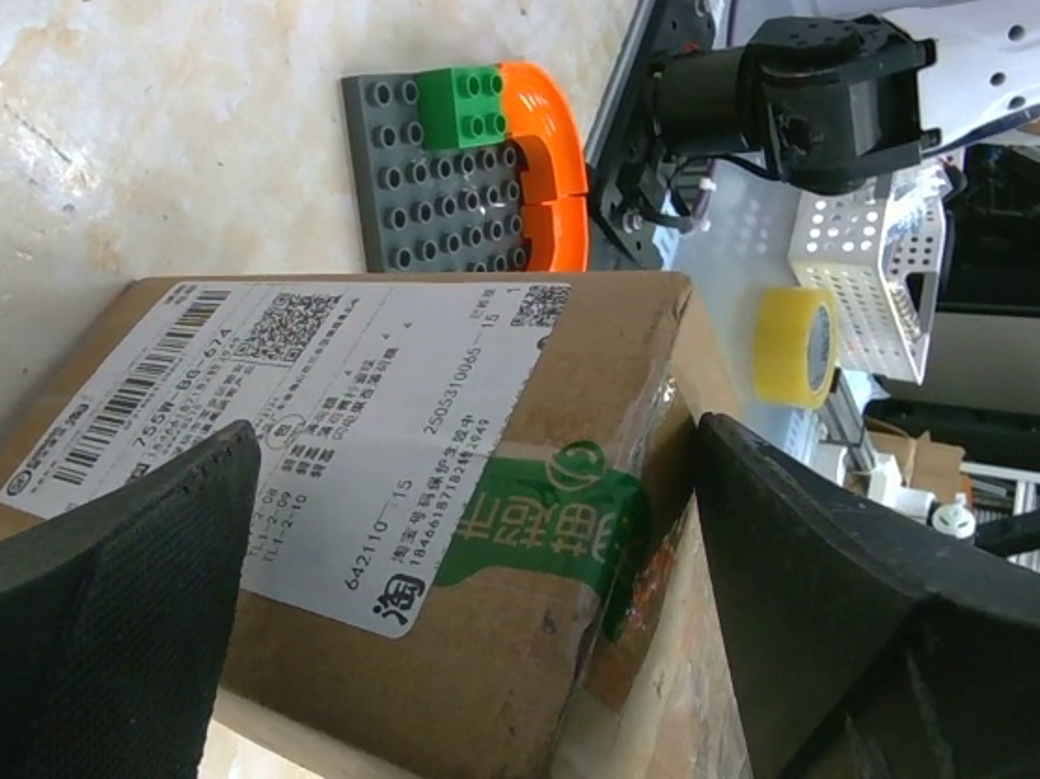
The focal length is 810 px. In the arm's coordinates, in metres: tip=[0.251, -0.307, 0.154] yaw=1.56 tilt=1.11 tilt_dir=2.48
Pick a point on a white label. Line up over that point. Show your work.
White label: pixel (373, 373)
Going straight down, the gripper lands at: (477, 436)
Offset right in the image ≈ 0.002 m
Offset up in the image ≈ 0.009 m
Image right, in the arm's axes = (cos(yaw), sin(yaw)) = (cos(1.56), sin(1.56)) = (0.011, 1.000)
Image up, in the arm's axes = (-sin(yaw), cos(yaw)) = (-1.000, 0.011)
Move = offset right × image right + offset up × image up = 0.002 × (0.011, 1.000) + 0.009 × (-1.000, 0.011) = (-0.009, 0.002) m
New position = tip + move = (0.251, -0.307) + (-0.009, 0.002) = (0.242, -0.305) m
Distance to move = √((-0.009)² + 0.002²) = 0.009 m
Already lined up (within 0.02 m)? 0.009 < 0.02, so yes
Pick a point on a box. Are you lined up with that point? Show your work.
Box: pixel (412, 658)
Going straight down, the gripper lands at: (477, 436)
Offset right in the image ≈ -0.029 m
Offset up in the image ≈ -0.028 m
Image right, in the arm's axes = (cos(yaw), sin(yaw)) = (cos(1.56), sin(1.56)) = (0.011, 1.000)
Image up, in the arm's axes = (-sin(yaw), cos(yaw)) = (-1.000, 0.011)
Move = offset right × image right + offset up × image up = -0.029 × (0.011, 1.000) + (-0.028) × (-1.000, 0.011) = (0.028, -0.029) m
New position = tip + move = (0.251, -0.307) + (0.028, -0.029) = (0.279, -0.336) m
Distance to move = √(0.028² + (-0.029)²) = 0.040 m
Lined up (within 0.02 m)? 0.040 ≥ 0.02, so no
